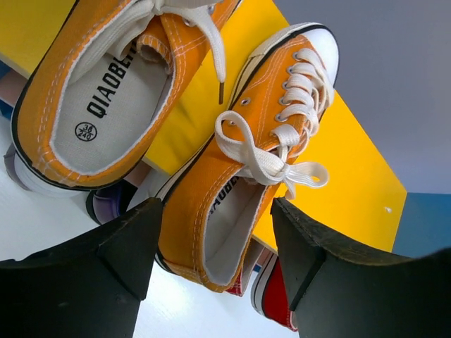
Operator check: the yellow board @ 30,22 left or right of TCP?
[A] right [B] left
B
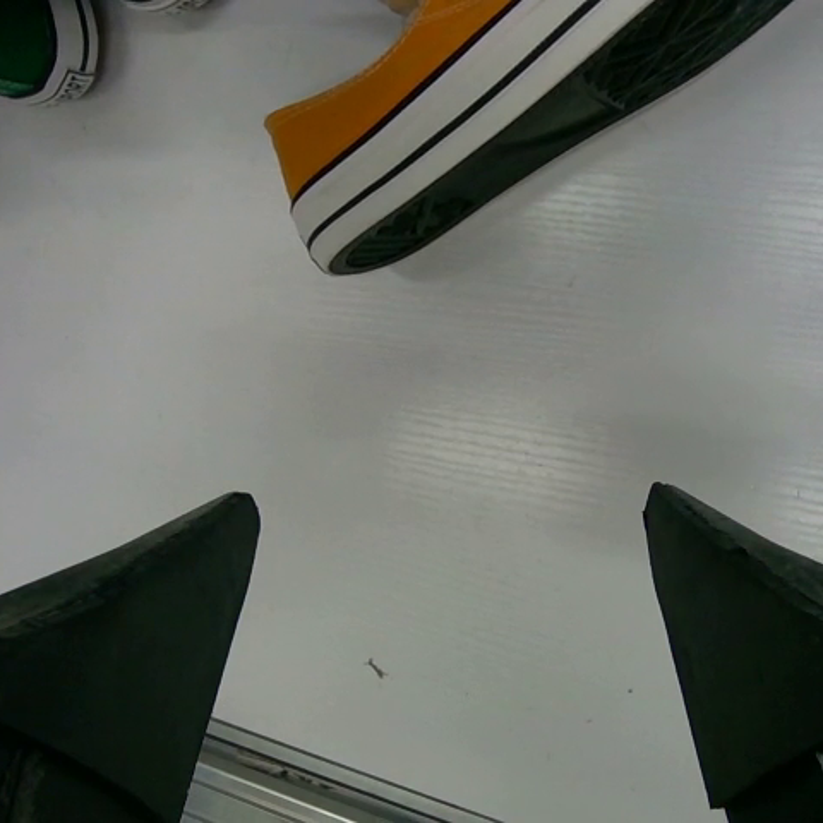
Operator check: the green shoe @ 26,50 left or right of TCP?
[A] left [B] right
A
